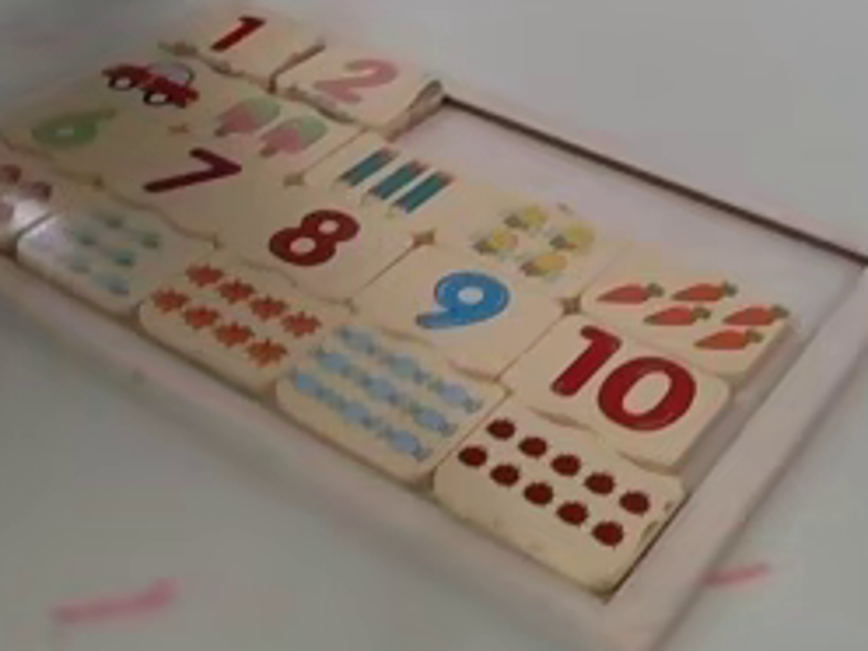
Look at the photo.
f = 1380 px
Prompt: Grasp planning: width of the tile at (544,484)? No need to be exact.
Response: Approximately 4 cm.

